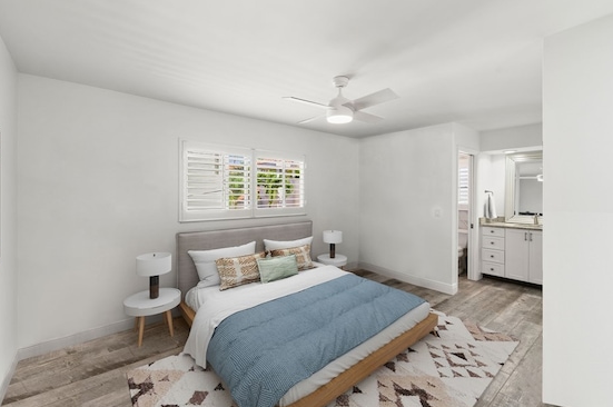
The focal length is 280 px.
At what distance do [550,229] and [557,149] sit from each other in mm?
563

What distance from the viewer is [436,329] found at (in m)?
3.21

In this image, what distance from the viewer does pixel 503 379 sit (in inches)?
95.7

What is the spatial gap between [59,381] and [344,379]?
2.32m

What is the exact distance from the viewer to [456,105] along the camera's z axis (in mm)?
3455

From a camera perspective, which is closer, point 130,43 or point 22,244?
point 130,43

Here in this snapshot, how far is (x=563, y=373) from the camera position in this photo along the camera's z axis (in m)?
2.03

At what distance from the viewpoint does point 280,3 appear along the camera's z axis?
1581 mm

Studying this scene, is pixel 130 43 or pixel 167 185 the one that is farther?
pixel 167 185

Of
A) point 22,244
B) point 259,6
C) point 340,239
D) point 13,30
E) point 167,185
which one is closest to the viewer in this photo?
point 259,6

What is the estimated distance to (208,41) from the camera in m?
2.01

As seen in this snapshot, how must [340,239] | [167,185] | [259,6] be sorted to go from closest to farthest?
[259,6] < [167,185] < [340,239]

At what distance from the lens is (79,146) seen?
285 cm

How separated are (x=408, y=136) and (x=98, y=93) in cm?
439

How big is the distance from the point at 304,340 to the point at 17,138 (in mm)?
3140

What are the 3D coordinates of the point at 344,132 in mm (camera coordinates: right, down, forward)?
(701, -1322, 5144)

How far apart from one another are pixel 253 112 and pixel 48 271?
283cm

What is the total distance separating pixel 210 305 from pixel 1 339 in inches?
59.2

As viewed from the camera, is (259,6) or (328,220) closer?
(259,6)

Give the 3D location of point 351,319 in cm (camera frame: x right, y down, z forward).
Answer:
(39, 101, 250)

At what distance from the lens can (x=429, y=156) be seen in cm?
449

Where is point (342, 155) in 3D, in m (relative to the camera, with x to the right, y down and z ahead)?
(0.68, -0.94, 5.35)

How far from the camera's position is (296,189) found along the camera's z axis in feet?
15.5
